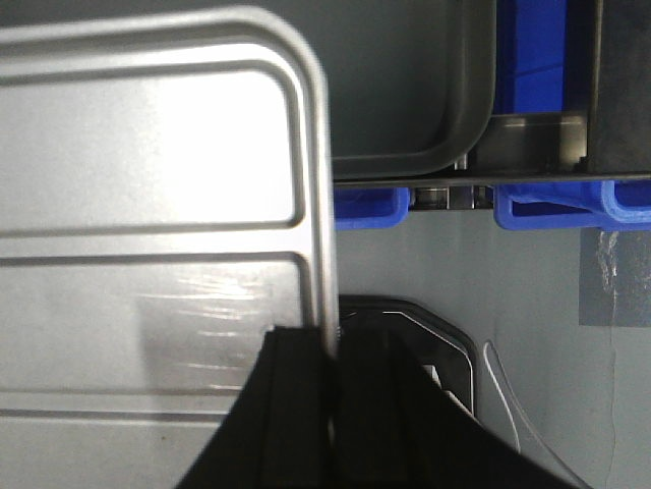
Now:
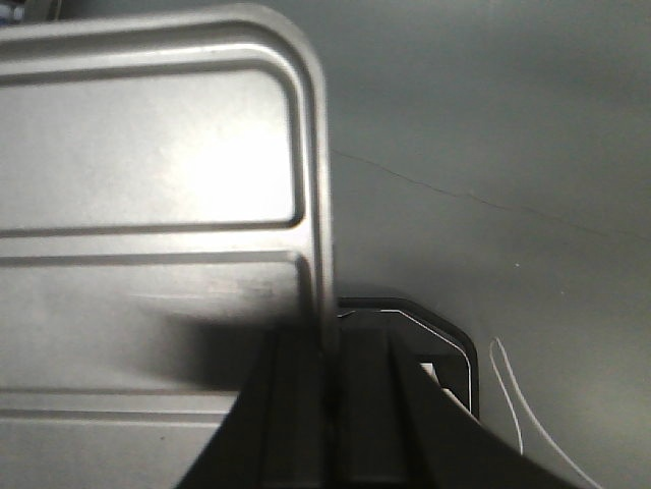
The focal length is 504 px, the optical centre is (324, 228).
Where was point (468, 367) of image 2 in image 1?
[470, 369]
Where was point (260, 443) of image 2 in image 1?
on the gripper
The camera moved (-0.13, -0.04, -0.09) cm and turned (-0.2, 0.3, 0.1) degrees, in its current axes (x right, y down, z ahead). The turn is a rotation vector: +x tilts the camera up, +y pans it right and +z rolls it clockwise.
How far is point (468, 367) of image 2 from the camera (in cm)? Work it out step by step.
Match in image 1: (470, 369)
Lens distortion: small
Without the rotation = (470, 369) rotated by (0.2, -0.3, -0.1) degrees = (467, 367)
Disparity in x = 467 - 468 = -1 px, too small to triangulate
Depth by eye ≈ 93.1 cm
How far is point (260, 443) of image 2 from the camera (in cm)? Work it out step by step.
Match in image 1: it moves with the camera, so can't triangulate
Depth by eye ≈ 7.7 cm
